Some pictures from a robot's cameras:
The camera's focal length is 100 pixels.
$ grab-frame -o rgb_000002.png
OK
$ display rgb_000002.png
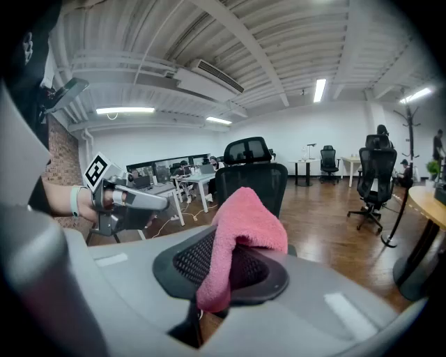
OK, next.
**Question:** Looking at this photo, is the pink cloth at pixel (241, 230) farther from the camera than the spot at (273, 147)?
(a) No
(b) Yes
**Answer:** a

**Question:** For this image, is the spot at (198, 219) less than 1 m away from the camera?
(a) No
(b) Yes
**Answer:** a

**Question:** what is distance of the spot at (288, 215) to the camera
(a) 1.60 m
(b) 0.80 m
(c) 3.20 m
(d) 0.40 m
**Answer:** a

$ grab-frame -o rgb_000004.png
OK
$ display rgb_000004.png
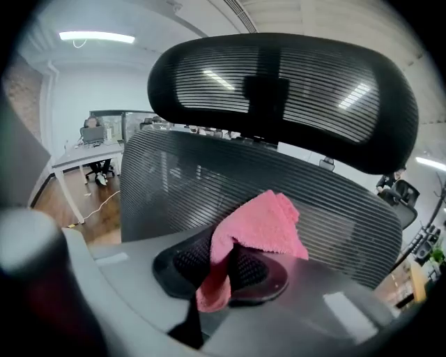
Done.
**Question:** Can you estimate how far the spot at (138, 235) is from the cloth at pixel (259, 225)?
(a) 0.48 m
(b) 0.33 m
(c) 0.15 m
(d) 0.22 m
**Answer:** d

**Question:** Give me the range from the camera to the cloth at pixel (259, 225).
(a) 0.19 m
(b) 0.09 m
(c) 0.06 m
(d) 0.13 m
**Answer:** b

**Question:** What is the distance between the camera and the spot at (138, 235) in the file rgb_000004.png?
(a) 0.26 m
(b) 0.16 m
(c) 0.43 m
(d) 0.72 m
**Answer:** b

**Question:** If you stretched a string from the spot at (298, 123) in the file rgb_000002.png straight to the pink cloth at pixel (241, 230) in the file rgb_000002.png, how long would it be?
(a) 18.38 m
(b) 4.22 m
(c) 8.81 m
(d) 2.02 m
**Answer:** b

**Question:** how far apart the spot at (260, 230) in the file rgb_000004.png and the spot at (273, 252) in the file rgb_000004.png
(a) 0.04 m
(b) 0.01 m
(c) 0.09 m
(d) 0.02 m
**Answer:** d

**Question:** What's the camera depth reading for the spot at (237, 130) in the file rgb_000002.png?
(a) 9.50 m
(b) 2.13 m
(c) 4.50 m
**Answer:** c

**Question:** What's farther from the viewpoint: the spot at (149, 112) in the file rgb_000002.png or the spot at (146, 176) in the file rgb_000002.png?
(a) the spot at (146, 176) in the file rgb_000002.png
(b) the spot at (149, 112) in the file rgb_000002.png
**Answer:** b

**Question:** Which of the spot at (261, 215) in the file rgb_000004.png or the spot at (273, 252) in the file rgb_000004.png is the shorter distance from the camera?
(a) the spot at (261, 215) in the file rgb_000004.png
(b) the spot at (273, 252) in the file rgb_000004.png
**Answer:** b

